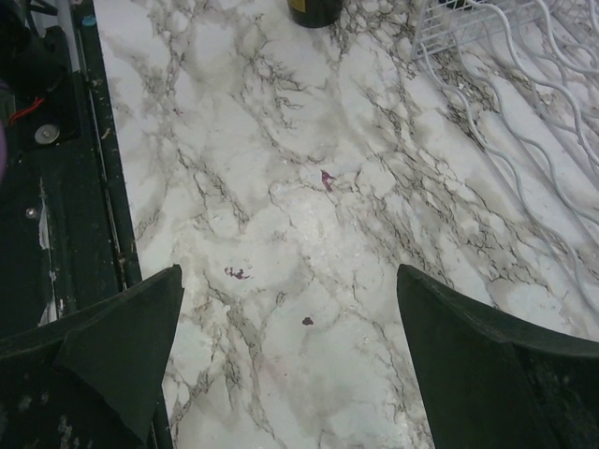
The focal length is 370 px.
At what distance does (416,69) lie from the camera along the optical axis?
439mm

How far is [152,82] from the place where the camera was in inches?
18.13

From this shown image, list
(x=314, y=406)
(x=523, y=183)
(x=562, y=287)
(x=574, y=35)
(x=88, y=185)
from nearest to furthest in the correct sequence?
(x=314, y=406)
(x=562, y=287)
(x=523, y=183)
(x=88, y=185)
(x=574, y=35)

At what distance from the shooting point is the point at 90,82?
1.545ft

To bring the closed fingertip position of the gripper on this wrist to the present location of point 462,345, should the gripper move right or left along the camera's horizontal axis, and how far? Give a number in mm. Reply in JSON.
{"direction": "right", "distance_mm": 44}

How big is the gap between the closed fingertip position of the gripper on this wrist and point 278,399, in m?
0.205

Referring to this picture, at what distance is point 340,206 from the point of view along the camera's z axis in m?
0.376

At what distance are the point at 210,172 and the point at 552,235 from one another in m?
0.352

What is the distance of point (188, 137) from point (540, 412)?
42.2 centimetres

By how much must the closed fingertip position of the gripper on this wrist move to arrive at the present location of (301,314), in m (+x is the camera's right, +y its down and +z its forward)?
(0.005, 0.061, 0.187)

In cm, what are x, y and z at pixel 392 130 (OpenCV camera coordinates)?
(10.0, -10.8, 40.7)

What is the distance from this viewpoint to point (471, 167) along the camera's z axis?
38.2 cm

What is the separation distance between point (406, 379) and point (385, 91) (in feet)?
1.025

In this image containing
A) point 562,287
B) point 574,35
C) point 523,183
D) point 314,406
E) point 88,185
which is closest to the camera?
point 314,406

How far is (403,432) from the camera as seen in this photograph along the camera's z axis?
294 mm

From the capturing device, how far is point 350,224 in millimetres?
367

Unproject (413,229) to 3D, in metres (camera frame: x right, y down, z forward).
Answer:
(0.109, 0.002, 0.360)

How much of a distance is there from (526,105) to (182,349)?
0.444 m

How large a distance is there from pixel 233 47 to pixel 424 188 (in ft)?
1.003

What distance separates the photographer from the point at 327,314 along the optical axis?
0.335 meters

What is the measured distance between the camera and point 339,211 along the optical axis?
37.3cm

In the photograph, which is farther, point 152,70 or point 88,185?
point 152,70

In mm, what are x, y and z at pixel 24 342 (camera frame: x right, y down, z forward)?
(-59, 25, 77)

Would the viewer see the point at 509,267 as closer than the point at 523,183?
Yes

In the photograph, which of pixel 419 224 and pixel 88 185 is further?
pixel 88 185

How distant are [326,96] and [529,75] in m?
0.236

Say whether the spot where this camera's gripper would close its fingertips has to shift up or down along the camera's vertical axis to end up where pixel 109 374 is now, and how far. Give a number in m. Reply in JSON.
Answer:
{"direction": "down", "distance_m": 0.018}
